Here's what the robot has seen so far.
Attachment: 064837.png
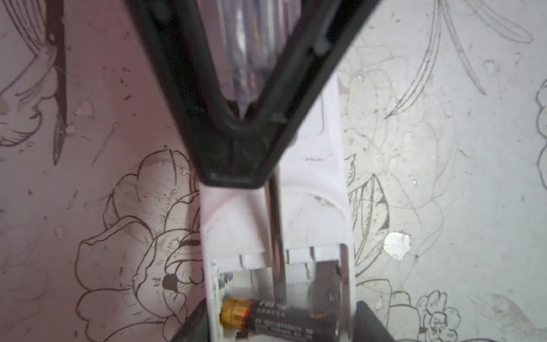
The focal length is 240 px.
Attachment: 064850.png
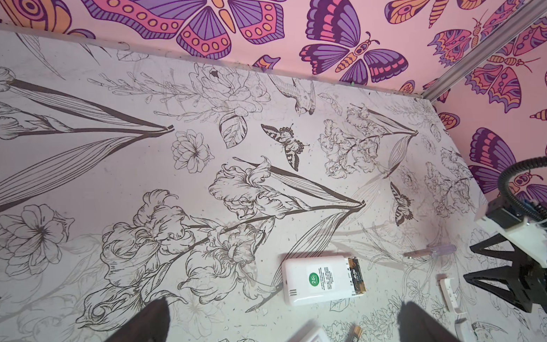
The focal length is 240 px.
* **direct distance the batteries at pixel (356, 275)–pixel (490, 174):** 0.615 m.
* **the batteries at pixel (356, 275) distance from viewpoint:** 0.337 m.
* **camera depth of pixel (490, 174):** 0.659 m.
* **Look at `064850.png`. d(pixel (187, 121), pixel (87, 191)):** 0.149 m.
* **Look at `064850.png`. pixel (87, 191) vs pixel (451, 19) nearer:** Pixel (87, 191).
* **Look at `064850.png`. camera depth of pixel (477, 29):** 0.603 m.
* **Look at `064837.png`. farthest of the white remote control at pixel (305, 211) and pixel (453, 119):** Pixel (453, 119).
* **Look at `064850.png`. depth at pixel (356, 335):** 0.303 m.
